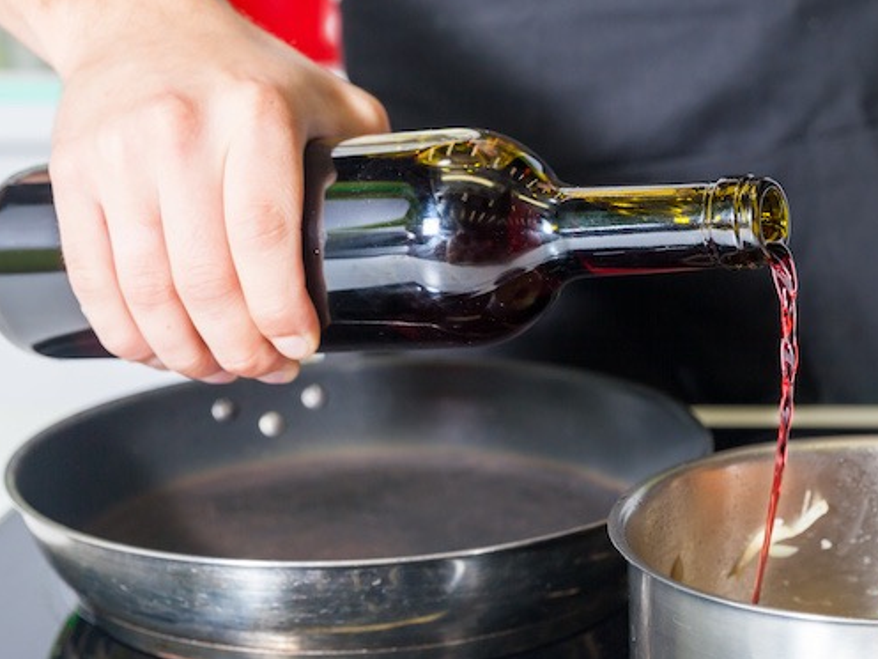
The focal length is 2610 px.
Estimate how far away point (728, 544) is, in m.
0.900
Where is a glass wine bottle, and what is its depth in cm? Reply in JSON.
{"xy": [415, 243], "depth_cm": 90.5}
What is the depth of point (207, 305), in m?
0.880
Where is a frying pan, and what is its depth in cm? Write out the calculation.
Position in the image: (351, 509)
Endpoints: (32, 530), (707, 450)
Apparent size = √((707 - 32)² + (530 - 450)²) = 680 px
True size ≈ 27.2 cm
Depth = focal length · true size / apparent size = 2610 · 27.2 / 680 = 104.4 cm
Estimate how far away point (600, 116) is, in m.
1.235
